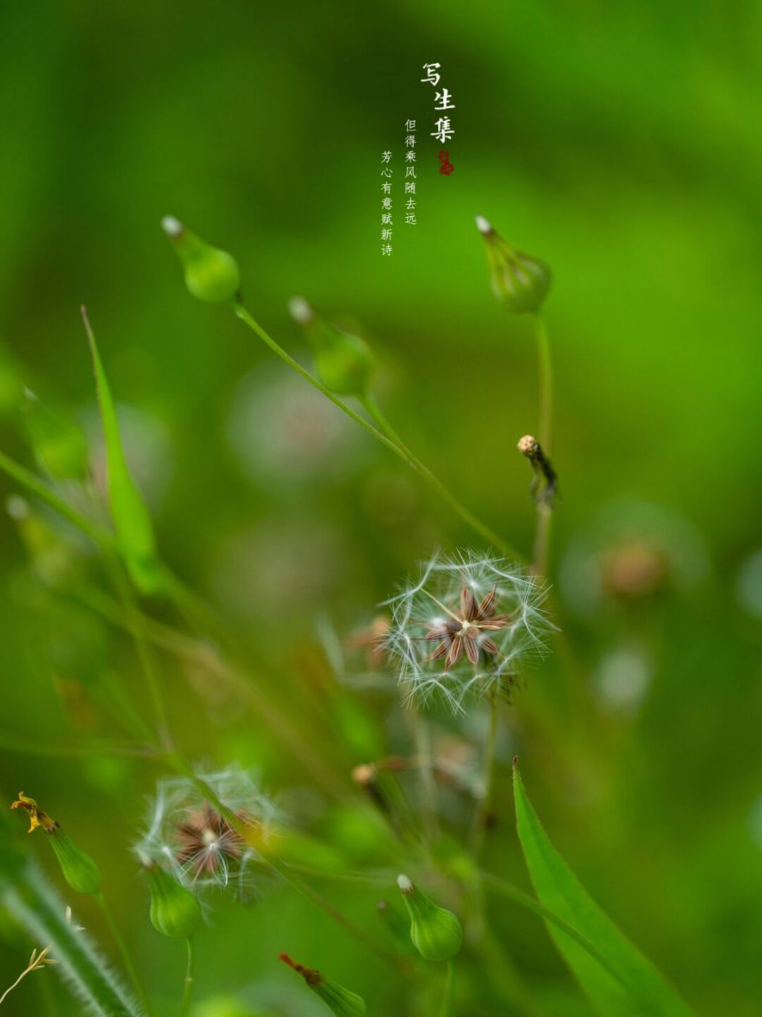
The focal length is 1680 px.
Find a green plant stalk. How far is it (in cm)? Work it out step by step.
Location: (377, 435)
Endpoints: (232, 304), (519, 558)
Size in the image = sqrt((519 - 232)**2 + (558 - 304)**2) = 383 px
Real size ~ 3.1 cm
Depth = focal length * real size / size in the image = 1680 * 3.1 / 383 = 13.6 cm
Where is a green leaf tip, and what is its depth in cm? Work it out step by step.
Location: (124, 489)
Endpoints: (83, 306), (148, 593)
Size in the image = sqrt((148 - 83)**2 + (593 - 306)**2) = 294 px
Real size ~ 2.7 cm
Depth = focal length * real size / size in the image = 1680 * 2.7 / 294 = 15.4 cm
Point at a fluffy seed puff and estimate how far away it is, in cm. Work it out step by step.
Location: (464, 628)
Endpoints: (399, 676), (536, 578)
Size in the image = sqrt((536 - 399)**2 + (676 - 578)**2) = 168 px
Real size ~ 1.4 cm
Depth = focal length * real size / size in the image = 1680 * 1.4 / 168 = 14.0 cm
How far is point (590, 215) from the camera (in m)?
0.228
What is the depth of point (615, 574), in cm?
19.8
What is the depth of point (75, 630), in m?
0.159
